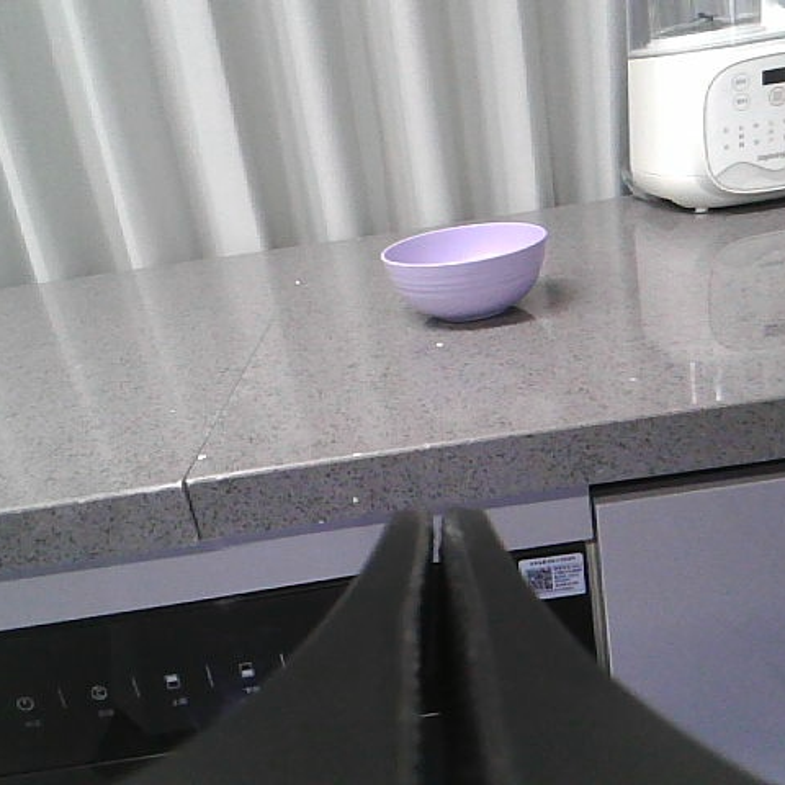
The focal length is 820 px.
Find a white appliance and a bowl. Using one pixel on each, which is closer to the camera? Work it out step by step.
White appliance: pixel (738, 105), depth ~ 81.8 cm
Bowl: pixel (458, 273), depth ~ 60.4 cm
Compare the depths: 60.4 < 81.8
Closer to the camera: bowl
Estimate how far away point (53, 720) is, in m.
0.535
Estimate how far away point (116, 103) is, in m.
1.018
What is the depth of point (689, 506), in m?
0.490
